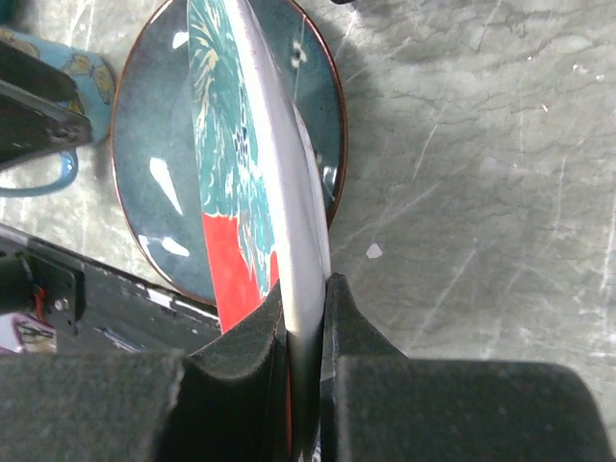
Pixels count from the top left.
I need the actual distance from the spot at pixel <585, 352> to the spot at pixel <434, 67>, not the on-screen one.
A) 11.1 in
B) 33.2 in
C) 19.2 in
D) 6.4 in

D)

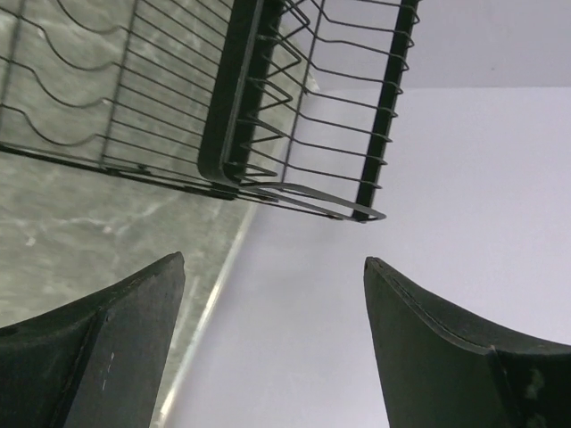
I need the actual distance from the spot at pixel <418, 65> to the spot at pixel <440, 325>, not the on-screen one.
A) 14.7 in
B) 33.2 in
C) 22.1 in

C)

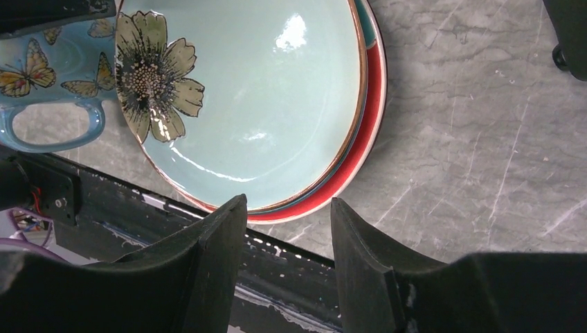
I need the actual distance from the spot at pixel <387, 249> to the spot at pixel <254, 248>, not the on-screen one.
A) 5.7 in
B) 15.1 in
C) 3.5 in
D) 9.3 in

D)

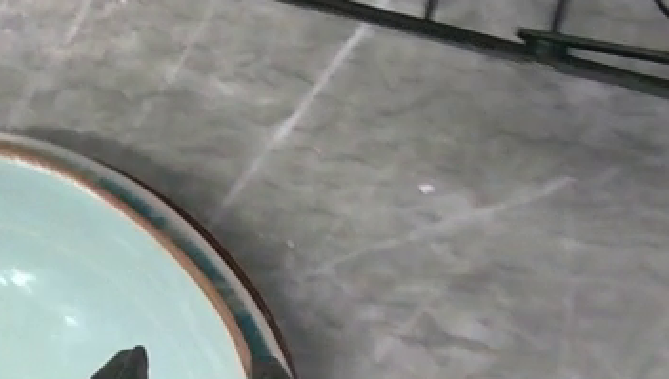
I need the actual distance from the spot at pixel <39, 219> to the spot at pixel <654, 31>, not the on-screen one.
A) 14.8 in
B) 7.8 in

B)

